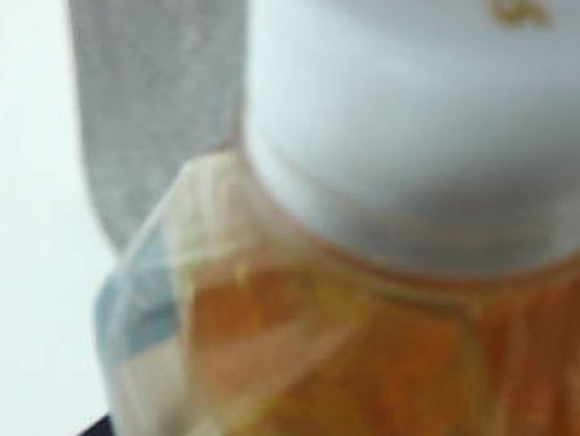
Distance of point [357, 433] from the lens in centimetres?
8.0 cm
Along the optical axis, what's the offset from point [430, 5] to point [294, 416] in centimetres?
-16.9 cm
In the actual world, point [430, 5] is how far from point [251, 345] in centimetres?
19.0 cm
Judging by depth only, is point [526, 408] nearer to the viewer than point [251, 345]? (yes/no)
no
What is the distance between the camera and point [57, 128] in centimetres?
71.5 cm
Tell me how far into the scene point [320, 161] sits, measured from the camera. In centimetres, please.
26.0 cm
